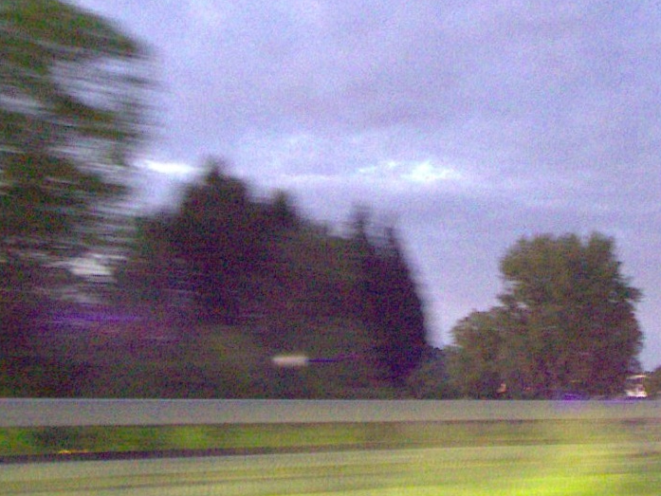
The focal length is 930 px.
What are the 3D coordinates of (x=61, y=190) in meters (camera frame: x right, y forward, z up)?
(-5.46, 20.63, 1.06)

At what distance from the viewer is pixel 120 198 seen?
20639 millimetres

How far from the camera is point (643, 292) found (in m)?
72.7

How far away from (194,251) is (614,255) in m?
49.6

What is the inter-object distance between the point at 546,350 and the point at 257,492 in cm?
6832

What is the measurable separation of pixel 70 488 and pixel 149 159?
14584mm

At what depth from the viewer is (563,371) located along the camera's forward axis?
2926 inches

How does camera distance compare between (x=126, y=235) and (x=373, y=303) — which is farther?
(x=373, y=303)

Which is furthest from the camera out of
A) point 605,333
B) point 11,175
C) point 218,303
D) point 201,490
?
point 605,333

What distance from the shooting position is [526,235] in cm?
7694

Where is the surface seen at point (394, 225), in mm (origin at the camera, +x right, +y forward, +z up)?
(2134, 31206, 705)

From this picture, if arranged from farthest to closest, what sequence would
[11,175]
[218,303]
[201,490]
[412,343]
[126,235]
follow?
[412,343] → [218,303] → [126,235] → [11,175] → [201,490]

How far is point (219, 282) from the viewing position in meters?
27.0

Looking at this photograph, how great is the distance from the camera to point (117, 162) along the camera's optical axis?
69.5 feet

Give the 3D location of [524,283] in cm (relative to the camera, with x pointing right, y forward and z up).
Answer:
(1492, 7082, -252)

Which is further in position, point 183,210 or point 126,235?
point 183,210

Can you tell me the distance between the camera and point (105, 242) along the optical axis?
20.0 m

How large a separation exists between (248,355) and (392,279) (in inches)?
376

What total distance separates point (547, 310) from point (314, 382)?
51346 millimetres

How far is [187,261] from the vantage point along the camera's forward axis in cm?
2702

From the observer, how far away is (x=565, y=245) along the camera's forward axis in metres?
69.8

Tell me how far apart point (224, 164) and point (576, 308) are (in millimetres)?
46345
